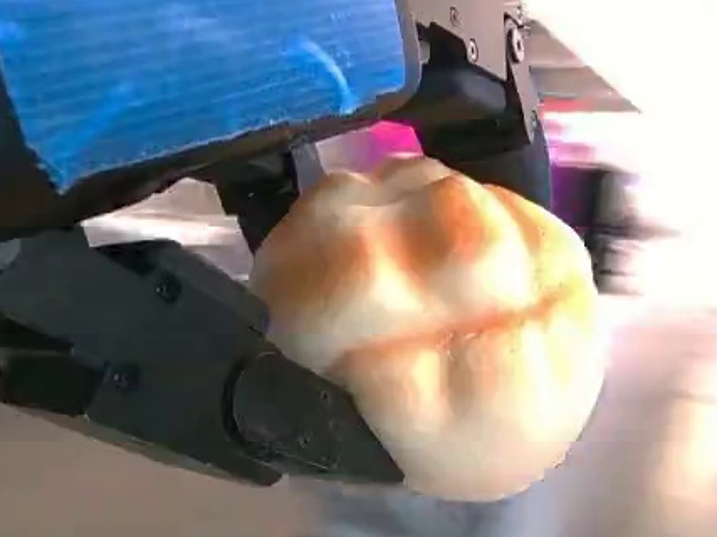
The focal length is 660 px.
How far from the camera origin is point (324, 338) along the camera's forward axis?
11.0cm

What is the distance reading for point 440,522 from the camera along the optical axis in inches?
43.73

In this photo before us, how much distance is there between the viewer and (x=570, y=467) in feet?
4.731

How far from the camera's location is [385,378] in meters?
0.108

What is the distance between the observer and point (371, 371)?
4.28 inches

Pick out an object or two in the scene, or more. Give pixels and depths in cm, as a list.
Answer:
- bread roll [434,324]: 11.2 cm
